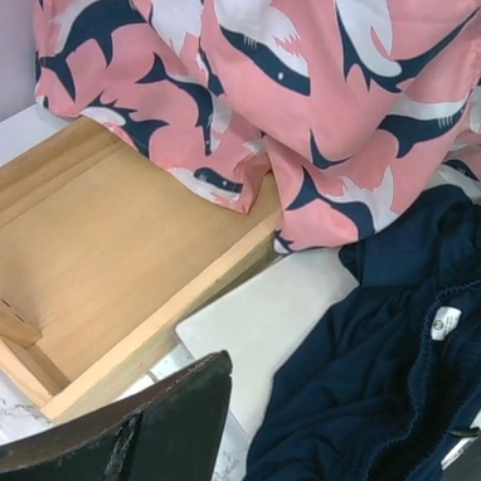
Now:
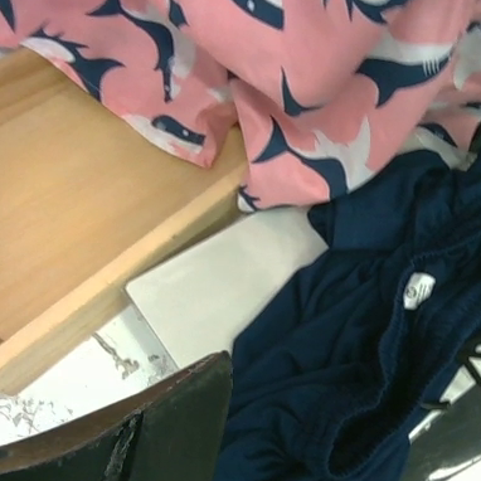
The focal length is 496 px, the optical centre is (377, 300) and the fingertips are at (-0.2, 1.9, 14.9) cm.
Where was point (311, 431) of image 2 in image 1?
[348, 461]
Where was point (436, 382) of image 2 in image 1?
[464, 410]
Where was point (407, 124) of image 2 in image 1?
[426, 170]
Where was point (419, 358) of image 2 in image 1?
[448, 388]
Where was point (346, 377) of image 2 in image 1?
[379, 408]
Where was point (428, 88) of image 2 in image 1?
[444, 139]
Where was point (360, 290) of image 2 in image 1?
[390, 324]
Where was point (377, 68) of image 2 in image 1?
[396, 124]
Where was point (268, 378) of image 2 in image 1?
[307, 410]
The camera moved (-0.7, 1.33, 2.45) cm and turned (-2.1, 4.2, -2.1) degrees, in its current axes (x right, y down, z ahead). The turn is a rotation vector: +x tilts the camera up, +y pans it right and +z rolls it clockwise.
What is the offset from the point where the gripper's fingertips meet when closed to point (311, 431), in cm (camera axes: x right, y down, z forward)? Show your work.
Match in image 1: (348, 461)
Lens distortion: small
Corrected for the turn = (348, 461) rotated by (2.1, -4.2, 2.1) degrees = (306, 440)
Shift in y = 440 - 431 = 9 px, too small to triangulate
Depth by eye ≈ 32.7 cm
Right of the camera = (x - centre x) * depth / focal length = (311 - 377) * 32.7 / 496 = -4.4 cm
Down from the camera = (y - centre y) * depth / focal length = (431 - 300) * 32.7 / 496 = 8.6 cm
From the fingertips = (right, down, depth) - fingertips = (-4.4, 8.6, 32.7) - (-0.2, 1.9, 14.9) = (-4.2, 6.7, 17.8) cm
Would closing now pinch that exact spot? no
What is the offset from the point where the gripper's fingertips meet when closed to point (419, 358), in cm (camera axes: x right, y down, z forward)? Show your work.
Match in image 1: (448, 388)
Lens distortion: small
Corrected for the turn = (448, 388) rotated by (2.1, -4.2, 2.1) degrees = (408, 371)
Shift in y = 371 - 358 = 13 px
Pixels from centre = 371 - 300 = 71 px
Depth = (focal length * move down - pixels from centre * move ahead) / shift = (496 * 1.33 - 71 * 2.45) / 13 = (659.68 - 173.95) / 13 = 485.73 / 13 = 37.4 cm
Right of the camera = (x - centre x) * depth / focal length = (419 - 377) * 37.4 / 496 = 3.2 cm
Down from the camera = (y - centre y) * depth / focal length = (358 - 300) * 37.4 / 496 = 4.4 cm
From the fingertips = (right, down, depth) - fingertips = (3.2, 4.4, 37.4) - (-0.2, 1.9, 14.9) = (3.4, 2.5, 22.5) cm
Would closing now pinch that exact spot? no
